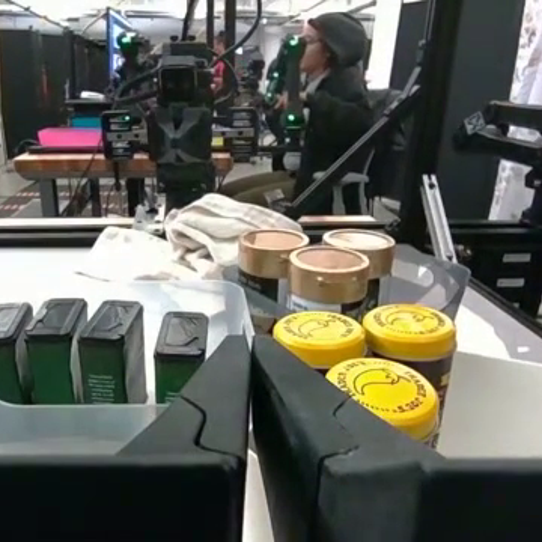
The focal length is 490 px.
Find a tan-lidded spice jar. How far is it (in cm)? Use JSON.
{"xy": [330, 270], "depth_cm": 29.9}
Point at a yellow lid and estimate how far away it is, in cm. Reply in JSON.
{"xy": [383, 384], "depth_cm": 21.8}
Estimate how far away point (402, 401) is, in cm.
20.9
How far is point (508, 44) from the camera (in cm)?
216.8
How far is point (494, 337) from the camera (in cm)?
48.3
